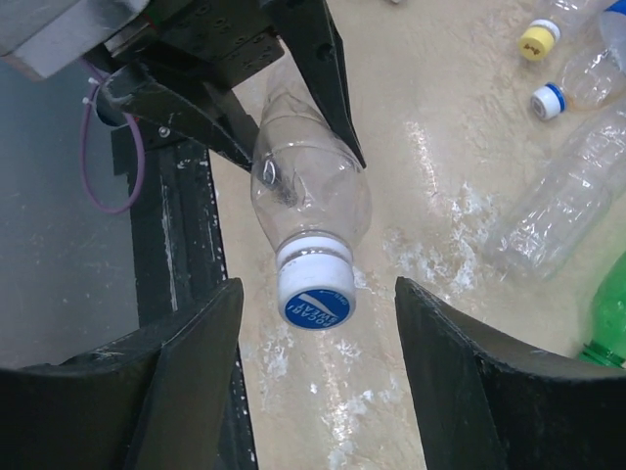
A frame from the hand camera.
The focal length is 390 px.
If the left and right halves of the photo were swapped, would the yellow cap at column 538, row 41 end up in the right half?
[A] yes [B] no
B
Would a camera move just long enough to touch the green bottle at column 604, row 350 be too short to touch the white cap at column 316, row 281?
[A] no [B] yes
A
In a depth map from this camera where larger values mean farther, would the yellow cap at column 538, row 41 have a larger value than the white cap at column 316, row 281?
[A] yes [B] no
A
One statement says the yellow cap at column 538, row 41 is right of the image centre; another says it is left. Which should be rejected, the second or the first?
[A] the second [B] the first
A
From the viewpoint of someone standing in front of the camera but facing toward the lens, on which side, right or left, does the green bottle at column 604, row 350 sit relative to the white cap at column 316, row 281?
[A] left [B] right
A
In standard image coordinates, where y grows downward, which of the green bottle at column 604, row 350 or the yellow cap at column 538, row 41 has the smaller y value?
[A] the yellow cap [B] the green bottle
A
